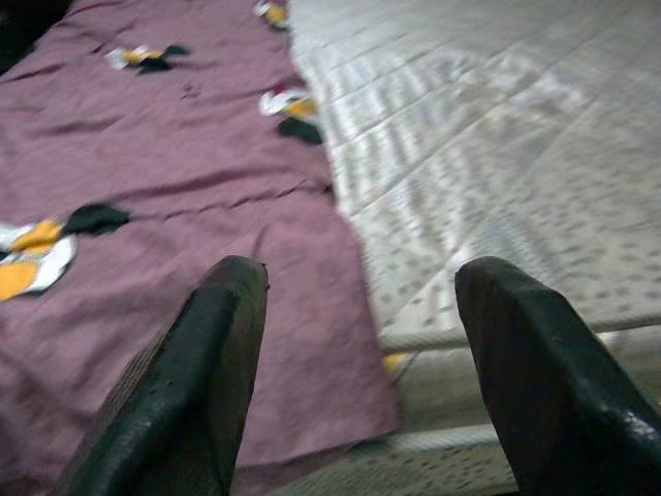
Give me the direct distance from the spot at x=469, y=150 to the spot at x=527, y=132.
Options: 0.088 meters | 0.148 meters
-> 0.088 meters
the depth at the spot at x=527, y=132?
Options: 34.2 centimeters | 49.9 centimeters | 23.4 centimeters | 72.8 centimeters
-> 49.9 centimeters
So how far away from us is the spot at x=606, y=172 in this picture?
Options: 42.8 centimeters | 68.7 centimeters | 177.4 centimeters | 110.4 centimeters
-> 42.8 centimeters
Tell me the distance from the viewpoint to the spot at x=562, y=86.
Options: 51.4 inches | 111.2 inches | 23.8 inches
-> 23.8 inches
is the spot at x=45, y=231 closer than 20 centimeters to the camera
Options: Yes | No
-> No
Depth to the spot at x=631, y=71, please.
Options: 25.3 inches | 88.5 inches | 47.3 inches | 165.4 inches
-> 25.3 inches
